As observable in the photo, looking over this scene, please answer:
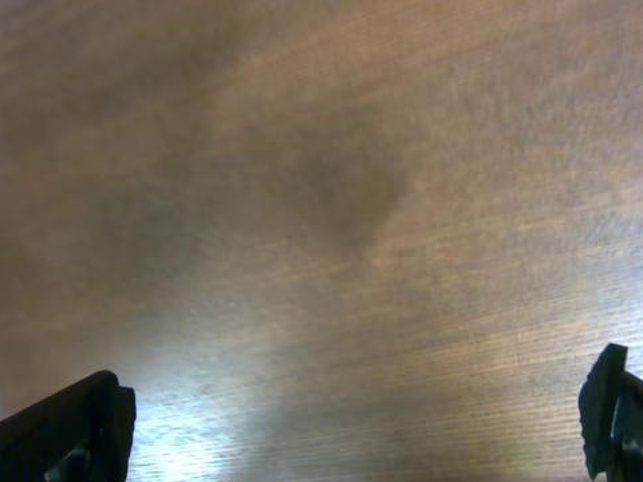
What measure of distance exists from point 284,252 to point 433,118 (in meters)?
0.10

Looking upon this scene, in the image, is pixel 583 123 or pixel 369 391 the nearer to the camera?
pixel 583 123

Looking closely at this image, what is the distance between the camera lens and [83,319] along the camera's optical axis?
0.29 metres

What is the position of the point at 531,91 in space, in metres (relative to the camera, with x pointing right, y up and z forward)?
(0.093, 0.066, 0.188)

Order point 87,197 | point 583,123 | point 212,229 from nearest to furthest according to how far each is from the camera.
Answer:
1. point 583,123
2. point 212,229
3. point 87,197

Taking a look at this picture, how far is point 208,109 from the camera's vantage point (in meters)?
0.24

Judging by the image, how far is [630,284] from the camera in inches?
7.13

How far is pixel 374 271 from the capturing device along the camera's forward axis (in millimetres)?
220

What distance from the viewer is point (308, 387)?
0.783ft

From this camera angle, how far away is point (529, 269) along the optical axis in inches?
7.66

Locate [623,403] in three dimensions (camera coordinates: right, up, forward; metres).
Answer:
(0.055, -0.030, 0.077)

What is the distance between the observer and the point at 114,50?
26.3 centimetres

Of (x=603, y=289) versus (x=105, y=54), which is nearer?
(x=603, y=289)

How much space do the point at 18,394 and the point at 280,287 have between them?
0.753 ft

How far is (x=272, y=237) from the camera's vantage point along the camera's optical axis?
0.781 feet

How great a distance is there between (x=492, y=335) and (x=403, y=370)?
0.155ft

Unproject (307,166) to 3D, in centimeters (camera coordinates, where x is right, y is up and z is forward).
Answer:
(-0.7, 3.9, 22.7)

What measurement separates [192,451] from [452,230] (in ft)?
0.68

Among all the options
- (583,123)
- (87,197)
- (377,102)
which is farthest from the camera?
(87,197)

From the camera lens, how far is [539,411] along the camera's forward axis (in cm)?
19.9

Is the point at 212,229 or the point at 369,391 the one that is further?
the point at 212,229

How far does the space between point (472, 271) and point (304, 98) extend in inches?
4.75

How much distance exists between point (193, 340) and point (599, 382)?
0.735 feet
